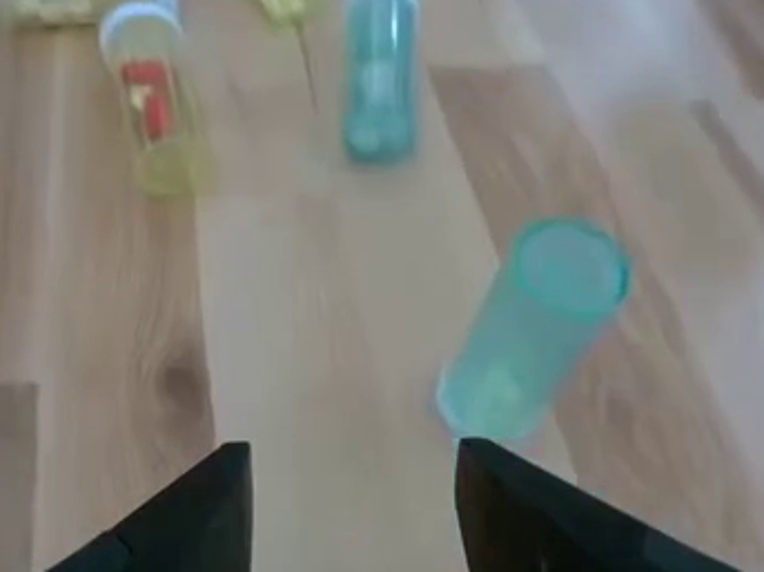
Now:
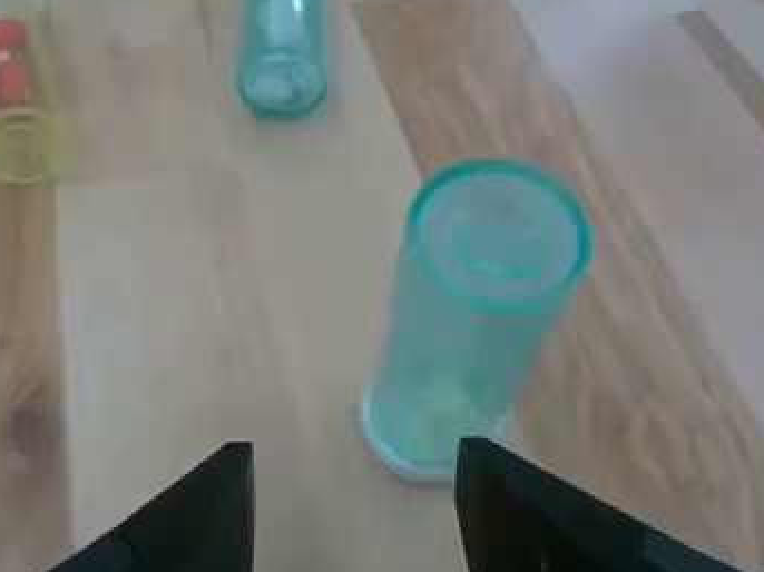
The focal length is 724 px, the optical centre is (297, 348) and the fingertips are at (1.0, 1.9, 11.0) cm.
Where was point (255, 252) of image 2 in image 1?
[352, 266]
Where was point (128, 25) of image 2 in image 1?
[243, 69]
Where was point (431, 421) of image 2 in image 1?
[493, 405]
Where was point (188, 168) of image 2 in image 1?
[296, 194]
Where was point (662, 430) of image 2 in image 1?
[660, 424]
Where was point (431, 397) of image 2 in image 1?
[495, 386]
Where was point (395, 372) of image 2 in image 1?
[473, 365]
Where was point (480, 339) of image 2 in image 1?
[548, 339]
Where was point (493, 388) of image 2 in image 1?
[542, 382]
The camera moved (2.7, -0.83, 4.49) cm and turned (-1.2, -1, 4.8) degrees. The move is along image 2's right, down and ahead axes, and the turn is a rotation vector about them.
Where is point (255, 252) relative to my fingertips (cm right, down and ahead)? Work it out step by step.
In image 1: (352, 266)
Lens distortion: small
With the camera's turn undone = (352, 266) rotated by (1.2, 1, -4.8) degrees = (357, 246)
Disparity in x = 357 - 255 = 102 px
Pixels from centre = 357 - 297 = 60 px
Depth = (focal length * move right - pixels from centre * move ahead) / disparity = (724 * 2.7 - 60 * 4.49) / 102 = (1954.8 - 269.4) / 102 = 1685.4 / 102 = 16.5 cm
Right of the camera = (x - centre x) * depth / focal length = (255 - 297) * 16.5 / 724 = -1.0 cm
Down from the camera = (y - centre y) * depth / focal length = (252 - 348) * 16.5 / 724 = -2.2 cm
From the fingertips = (right, down, depth) - fingertips = (-1.0, -2.2, 16.5) - (1.0, 1.9, 11.0) = (-2.0, -4.1, 5.5) cm
Would the fingertips close on that exact spot? no
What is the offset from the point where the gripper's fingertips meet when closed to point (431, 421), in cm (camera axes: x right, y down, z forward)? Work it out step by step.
In image 1: (493, 405)
Lens distortion: small
With the camera's turn undone = (493, 405) rotated by (1.2, 1, -4.8) degrees = (510, 373)
Disparity in x = 510 - 431 = 79 px
Pixels from centre = 510 - 297 = 213 px
Depth = (focal length * move right - pixels from centre * move ahead) / disparity = (724 * 2.7 - 213 * 4.49) / 79 = (1954.8 - 956.37) / 79 = 998.43 / 79 = 12.6 cm
Right of the camera = (x - centre x) * depth / focal length = (431 - 297) * 12.6 / 724 = 2.3 cm
Down from the camera = (y - centre y) * depth / focal length = (421 - 348) * 12.6 / 724 = 1.3 cm
From the fingertips = (right, down, depth) - fingertips = (2.3, 1.3, 12.6) - (1.0, 1.9, 11.0) = (1.3, -0.6, 1.6) cm
Would the fingertips close on that exact spot? no
